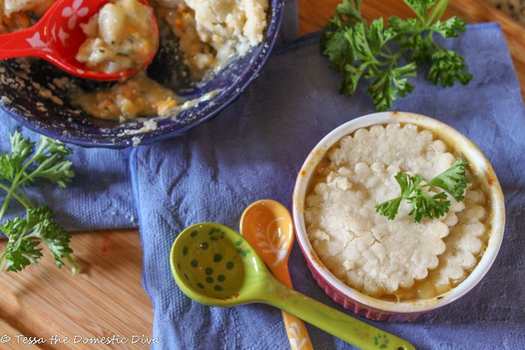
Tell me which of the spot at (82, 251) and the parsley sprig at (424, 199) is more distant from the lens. The spot at (82, 251).
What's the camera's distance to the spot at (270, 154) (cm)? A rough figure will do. 40 cm.
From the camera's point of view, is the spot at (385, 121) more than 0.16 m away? Yes.
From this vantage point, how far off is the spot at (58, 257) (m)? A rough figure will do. 0.38 m.
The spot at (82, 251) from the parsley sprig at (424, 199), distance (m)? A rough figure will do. 0.19 m.
